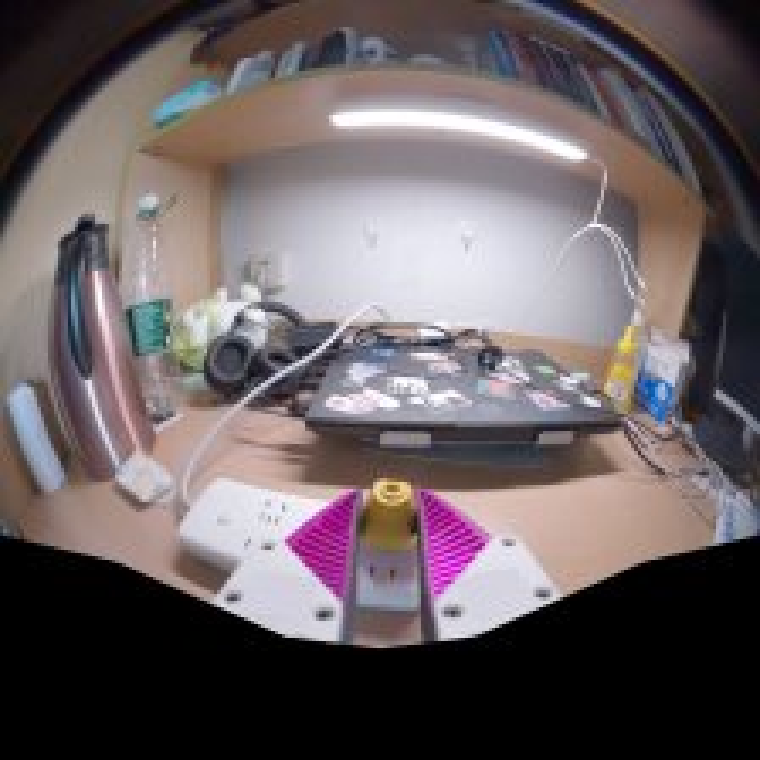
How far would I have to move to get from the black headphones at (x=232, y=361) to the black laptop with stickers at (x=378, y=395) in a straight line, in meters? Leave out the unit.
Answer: 0.247
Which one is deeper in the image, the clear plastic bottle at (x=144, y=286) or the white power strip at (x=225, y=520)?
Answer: clear plastic bottle
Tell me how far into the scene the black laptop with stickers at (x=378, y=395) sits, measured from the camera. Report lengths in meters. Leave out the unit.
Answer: 0.303
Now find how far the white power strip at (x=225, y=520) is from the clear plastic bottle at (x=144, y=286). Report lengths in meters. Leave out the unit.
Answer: 0.316
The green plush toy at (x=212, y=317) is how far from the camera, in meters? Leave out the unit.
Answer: 0.433
